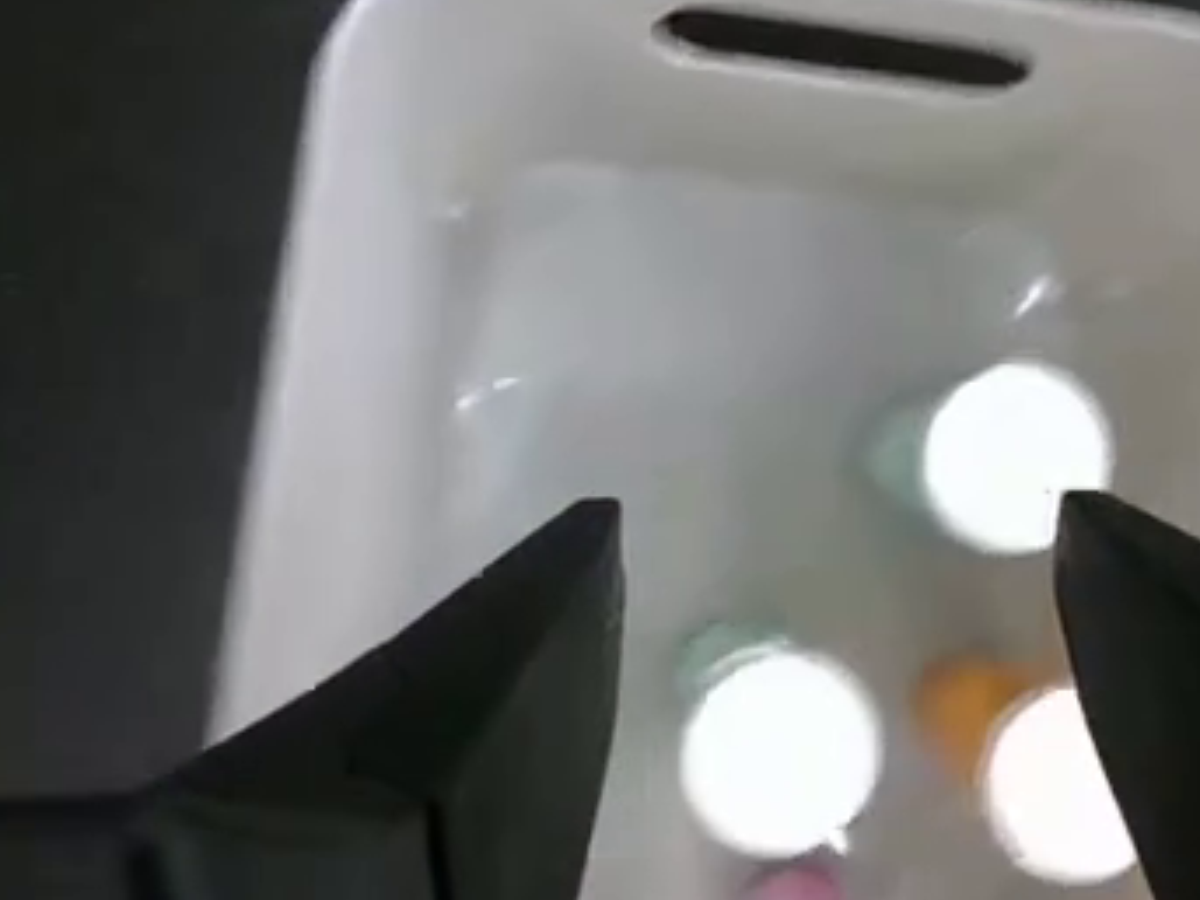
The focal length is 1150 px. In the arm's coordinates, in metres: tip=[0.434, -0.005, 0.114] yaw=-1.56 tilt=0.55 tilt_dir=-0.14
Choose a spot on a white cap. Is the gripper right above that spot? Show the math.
White cap: pixel (1016, 450)
Going straight down, the gripper lands at: (763, 568)
Offset right in the picture ≈ 0.030 m
Offset up in the picture ≈ 0.017 m
Picture right, in the arm's axes = (cos(yaw), sin(yaw)) = (cos(-1.56), sin(-1.56)) = (0.011, -1.000)
Picture up, in the arm's axes = (-sin(yaw), cos(yaw)) = (1.000, 0.011)
Move = offset right × picture right + offset up × picture up = 0.030 × (0.011, -1.000) + 0.017 × (1.000, 0.011) = (0.017, -0.030) m
Target = tip + move = (0.434, -0.005) + (0.017, -0.030) = (0.451, -0.035) m
Distance to move = √(0.017² + (-0.030)²) = 0.034 m
Lined up (within 0.02 m)? 0.034 ≥ 0.02, so no
